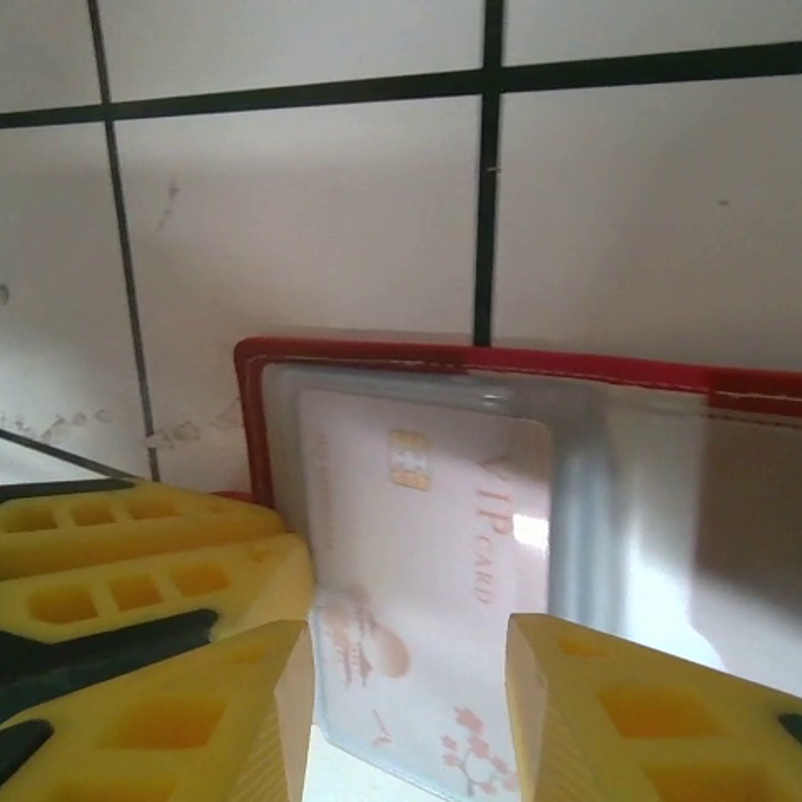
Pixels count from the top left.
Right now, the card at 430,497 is 4 centimeters from the gripper tips.
